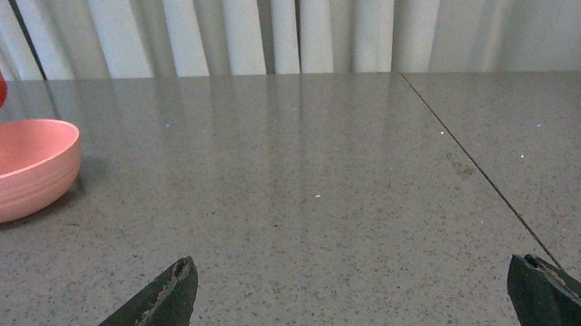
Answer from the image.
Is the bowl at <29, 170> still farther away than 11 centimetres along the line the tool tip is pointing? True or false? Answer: true
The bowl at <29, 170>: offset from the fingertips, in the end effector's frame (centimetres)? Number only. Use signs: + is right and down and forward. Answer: [-23.0, 7.5, 18.8]
